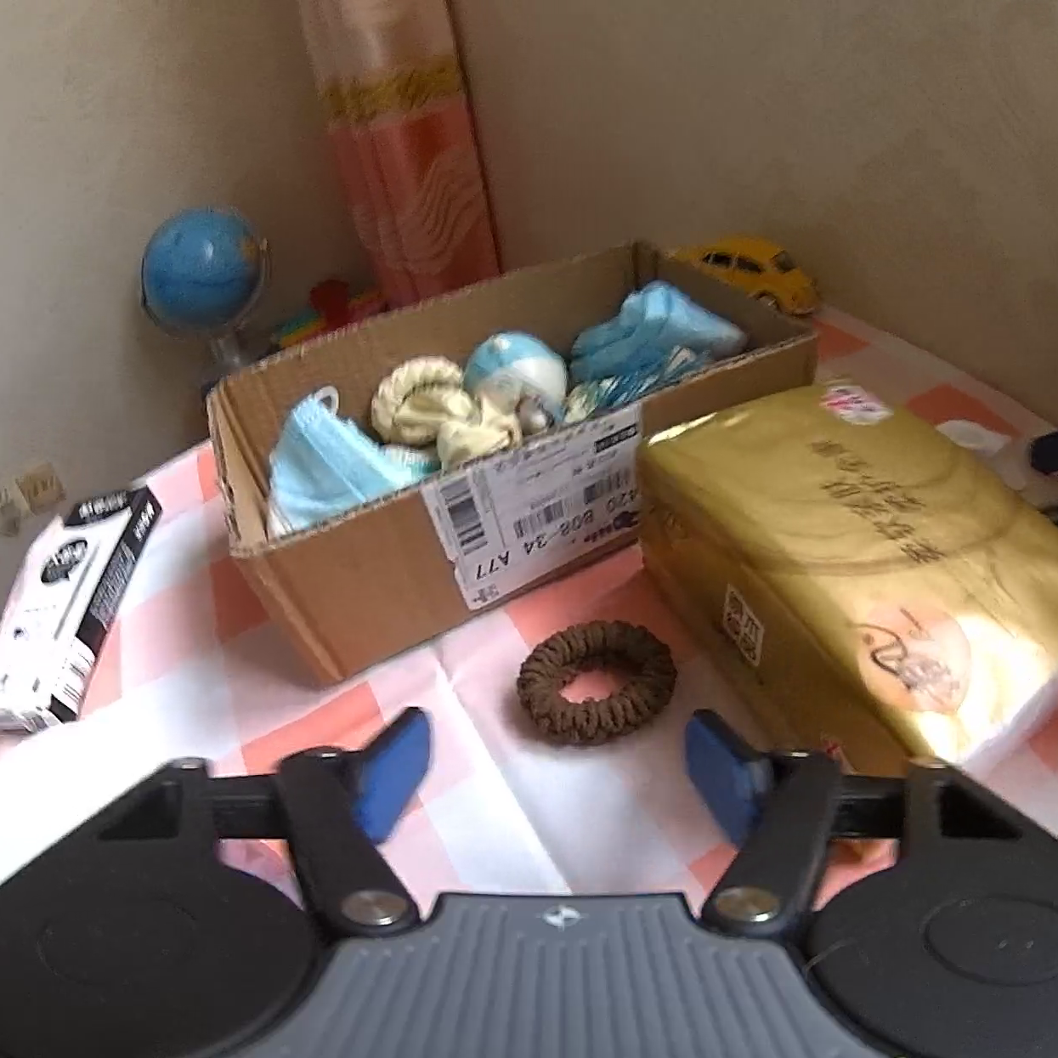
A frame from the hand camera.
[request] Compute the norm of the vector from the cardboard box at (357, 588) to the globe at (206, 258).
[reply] The actual distance between the cardboard box at (357, 588) and the globe at (206, 258) is close to 85.1 cm.
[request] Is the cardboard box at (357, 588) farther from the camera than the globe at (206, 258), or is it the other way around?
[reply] Of the cardboard box at (357, 588) and the globe at (206, 258), the one sitting further away is the globe.
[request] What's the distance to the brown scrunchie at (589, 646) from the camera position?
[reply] In this image, the depth of the brown scrunchie at (589, 646) is roughly 20.2 cm.
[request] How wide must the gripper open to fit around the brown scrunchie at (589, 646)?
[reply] To fit around the brown scrunchie at (589, 646), the fingers should spread 4.8 cm.
